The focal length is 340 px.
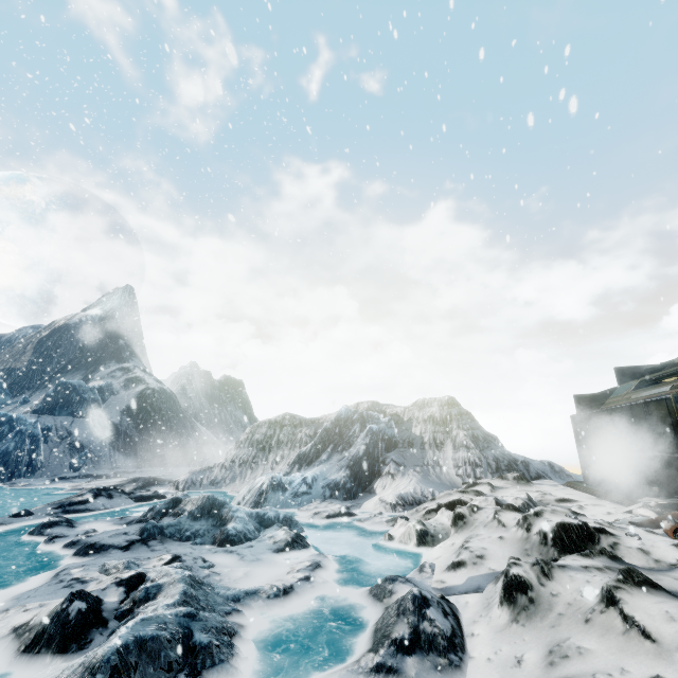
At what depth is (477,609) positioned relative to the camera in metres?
5.57

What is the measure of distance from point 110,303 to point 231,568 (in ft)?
238

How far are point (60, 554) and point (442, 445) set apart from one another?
1685 cm

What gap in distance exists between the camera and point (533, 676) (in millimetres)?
3721

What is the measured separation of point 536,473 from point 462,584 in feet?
45.2

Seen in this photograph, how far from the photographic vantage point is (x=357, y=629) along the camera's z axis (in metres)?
5.59

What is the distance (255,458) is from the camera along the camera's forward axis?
2425 centimetres

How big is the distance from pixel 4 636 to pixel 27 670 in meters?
1.15

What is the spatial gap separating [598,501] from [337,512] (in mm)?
8729

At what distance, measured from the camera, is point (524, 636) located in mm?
4375

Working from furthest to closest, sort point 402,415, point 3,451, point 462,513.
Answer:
point 3,451, point 402,415, point 462,513

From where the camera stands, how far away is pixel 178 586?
576cm

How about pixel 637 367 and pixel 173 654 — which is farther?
pixel 637 367

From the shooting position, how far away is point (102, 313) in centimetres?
6275

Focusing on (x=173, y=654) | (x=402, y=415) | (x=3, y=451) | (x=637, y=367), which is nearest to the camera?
(x=173, y=654)

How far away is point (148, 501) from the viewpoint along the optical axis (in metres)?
17.2

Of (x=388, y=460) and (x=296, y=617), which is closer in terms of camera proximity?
(x=296, y=617)

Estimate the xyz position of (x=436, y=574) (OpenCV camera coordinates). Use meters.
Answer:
(2.05, 4.94, 7.11)

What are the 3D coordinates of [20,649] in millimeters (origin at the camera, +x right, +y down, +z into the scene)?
(-4373, 4271, 4656)

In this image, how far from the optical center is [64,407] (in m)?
38.6

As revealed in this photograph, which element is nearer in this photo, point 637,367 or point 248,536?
point 248,536

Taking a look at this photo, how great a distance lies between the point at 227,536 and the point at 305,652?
513 centimetres

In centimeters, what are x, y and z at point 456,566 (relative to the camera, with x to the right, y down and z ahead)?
(241, 467, 697)
